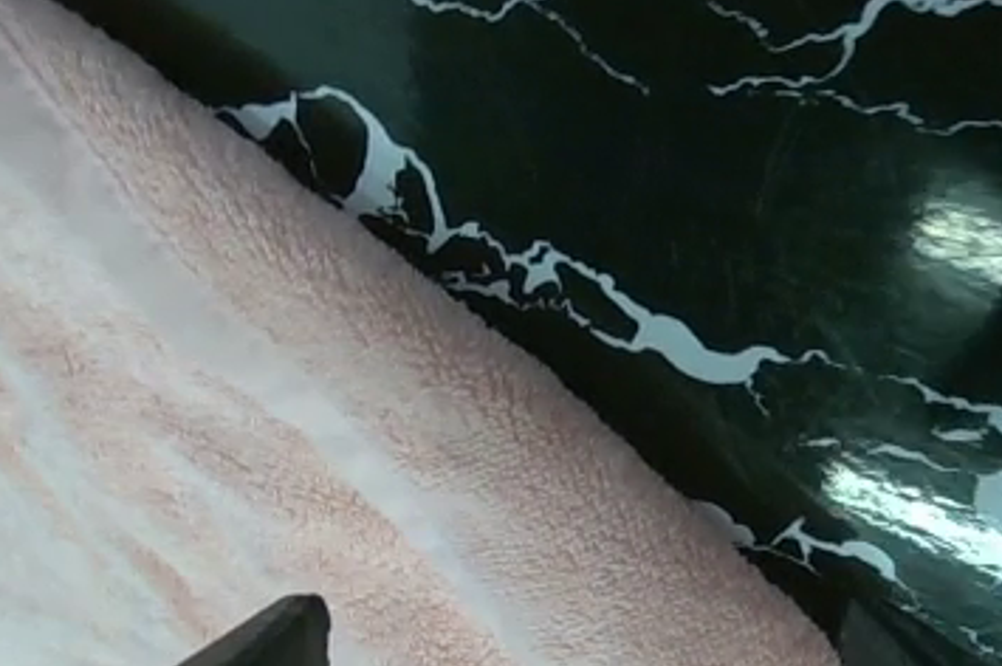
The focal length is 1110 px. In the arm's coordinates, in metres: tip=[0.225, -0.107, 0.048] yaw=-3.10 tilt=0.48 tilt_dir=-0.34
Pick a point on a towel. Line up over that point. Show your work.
Towel: pixel (55, 385)
Going straight down, the gripper lands at: (673, 482)
Error right in the image ≈ -0.140 m
Error up in the image ≈ -0.022 m (measured parallel to the ground, though from here the point appears above the landing spot)
Image right, in the arm's axes = (cos(yaw), sin(yaw)) = (cos(-3.10), sin(-3.10)) = (-0.999, -0.042)
Image up, in the arm's axes = (-sin(yaw), cos(yaw)) = (0.042, -0.999)
Move = error right · image right + error up · image up = -0.140 · (-0.999, -0.042) + (-0.022) · (0.042, -0.999) = (0.139, 0.028) m
Target = tip + move = (0.225, -0.107) + (0.139, 0.028) = (0.364, -0.079) m
Length of the move = √(0.139² + 0.028²) = 0.142 m
Already lined up (within 0.02 m)? 0.142 ≥ 0.02, so no
